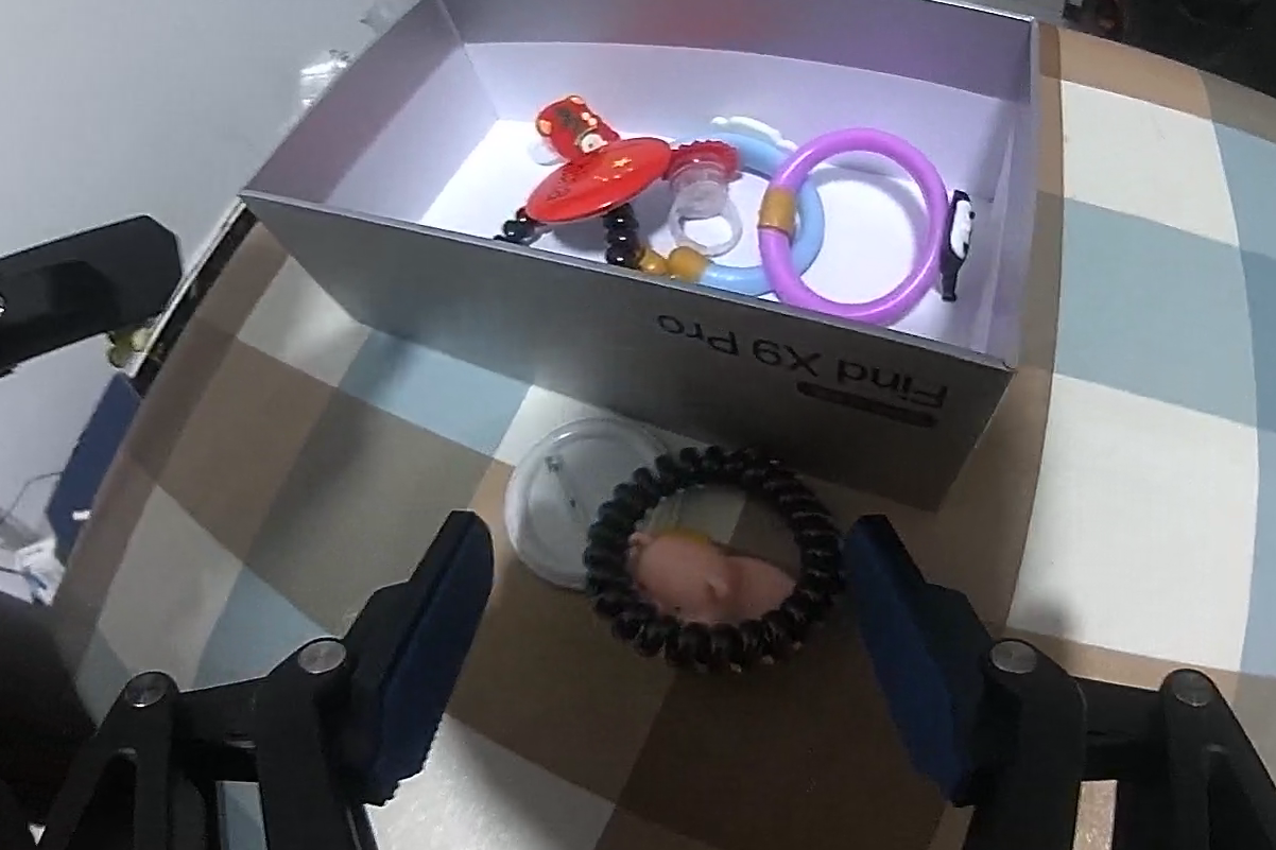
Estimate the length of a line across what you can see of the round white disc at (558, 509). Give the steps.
Actual size ≈ 4.1 cm
Edge pixels: (525, 565), (616, 417)
Size in pixels = √((616 − 525)² + (565 − 417)²) = 174 px
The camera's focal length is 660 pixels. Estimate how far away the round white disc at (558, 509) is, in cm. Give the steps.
Distance from the camera = focal length × actual size / size in pixels = 660 × 4.1 / 174 = 15.6 cm
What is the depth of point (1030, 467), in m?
0.131
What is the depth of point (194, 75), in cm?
70.9
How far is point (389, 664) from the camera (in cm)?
7.1
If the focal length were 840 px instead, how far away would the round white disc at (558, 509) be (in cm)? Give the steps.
Distance from the camera = focal length × actual size / size in pixels = 840 × 4.1 / 174 = 19.8 cm
